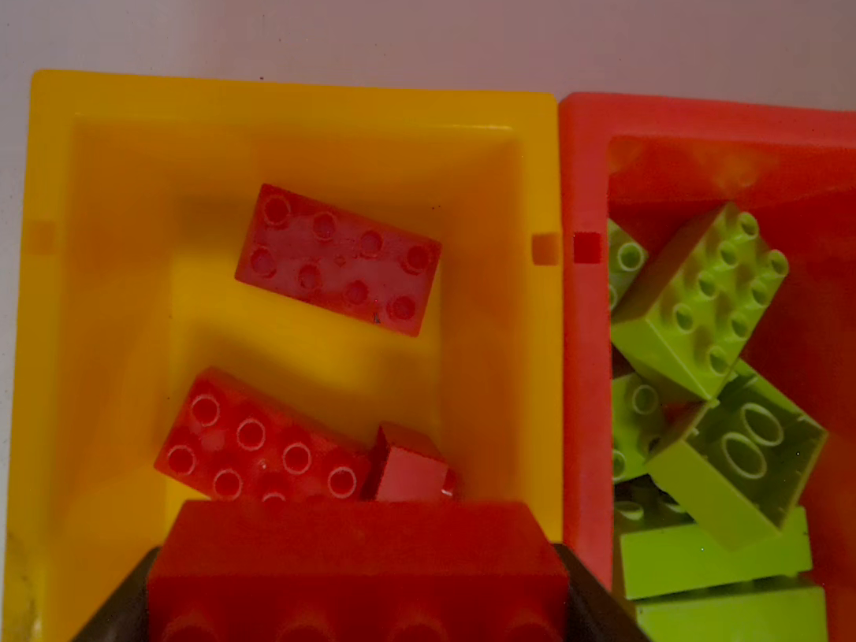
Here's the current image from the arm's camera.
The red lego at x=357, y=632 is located 0.023 meters from the end effector's fingertips.
